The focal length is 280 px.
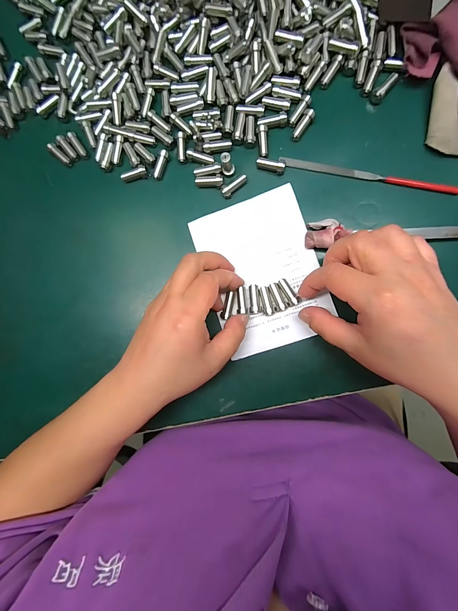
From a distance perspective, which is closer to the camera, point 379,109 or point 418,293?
point 418,293

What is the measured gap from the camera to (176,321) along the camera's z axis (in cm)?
20.9

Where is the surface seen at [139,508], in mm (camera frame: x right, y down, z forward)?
(-66, 150, 209)

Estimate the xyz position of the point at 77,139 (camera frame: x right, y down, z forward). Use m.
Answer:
(-0.153, -0.167, 0.285)

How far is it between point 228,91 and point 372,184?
6.24 inches

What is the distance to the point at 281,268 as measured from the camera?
263 millimetres

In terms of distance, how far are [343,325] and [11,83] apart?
1.316 ft

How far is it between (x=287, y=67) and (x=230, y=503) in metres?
0.365

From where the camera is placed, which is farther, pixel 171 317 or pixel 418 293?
pixel 171 317

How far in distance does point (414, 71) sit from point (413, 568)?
364 mm

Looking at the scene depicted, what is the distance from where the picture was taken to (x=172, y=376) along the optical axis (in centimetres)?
21.3

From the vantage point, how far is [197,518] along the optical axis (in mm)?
196

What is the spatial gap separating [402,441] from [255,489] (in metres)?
0.125

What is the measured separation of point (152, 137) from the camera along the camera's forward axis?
27.6 cm

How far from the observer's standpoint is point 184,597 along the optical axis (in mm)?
162

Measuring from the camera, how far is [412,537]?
0.176 metres

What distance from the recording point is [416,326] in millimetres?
174

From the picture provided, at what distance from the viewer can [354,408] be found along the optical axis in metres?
0.403

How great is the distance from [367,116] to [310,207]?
3.80 inches

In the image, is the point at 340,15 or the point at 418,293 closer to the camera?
the point at 418,293

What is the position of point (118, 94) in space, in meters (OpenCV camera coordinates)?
(-0.106, -0.204, 0.273)
